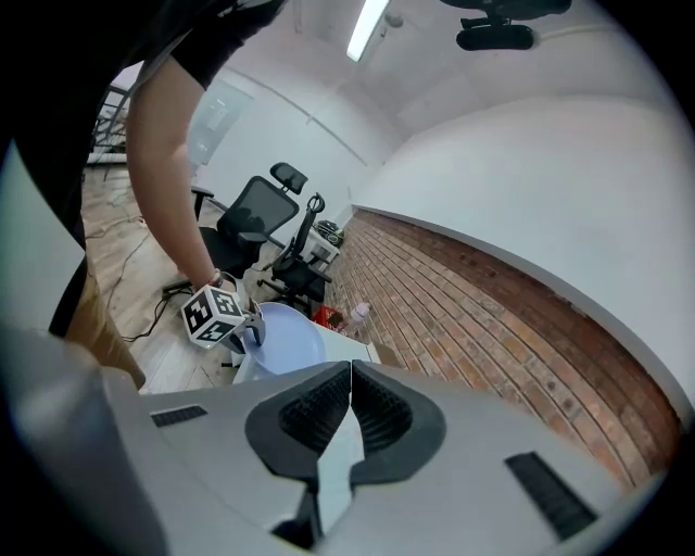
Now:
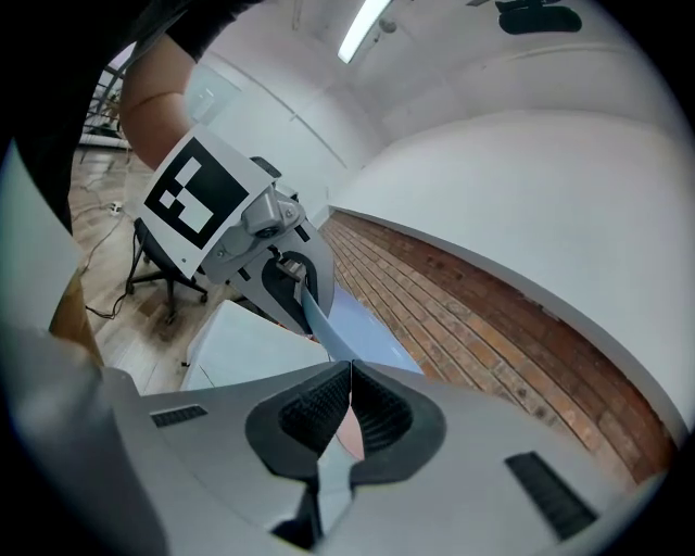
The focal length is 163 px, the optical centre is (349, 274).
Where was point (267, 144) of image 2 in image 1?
[287, 149]
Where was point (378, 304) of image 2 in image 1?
[412, 303]
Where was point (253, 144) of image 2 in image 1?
[273, 151]
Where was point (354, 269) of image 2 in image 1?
[385, 268]
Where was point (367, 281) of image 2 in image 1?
[399, 280]
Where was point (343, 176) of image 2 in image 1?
[364, 174]
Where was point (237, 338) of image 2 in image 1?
[289, 340]
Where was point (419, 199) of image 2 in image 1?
[448, 196]
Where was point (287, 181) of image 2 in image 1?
[309, 184]
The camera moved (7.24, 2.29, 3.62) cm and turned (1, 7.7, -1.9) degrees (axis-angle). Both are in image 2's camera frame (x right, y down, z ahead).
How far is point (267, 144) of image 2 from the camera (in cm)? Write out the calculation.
Match in image 1: (287, 149)
Lens distortion: too large to triangulate
Depth by eye ≈ 228.5 cm
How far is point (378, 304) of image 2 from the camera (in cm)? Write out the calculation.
Match in image 1: (412, 303)
Lens distortion: small
Without the rotation = (412, 303) rotated by (-1, -7.7, 1.9) degrees = (387, 306)
Disparity in x = 387 - 378 = 9 px, too small to triangulate
Depth by eye ≈ 92.6 cm
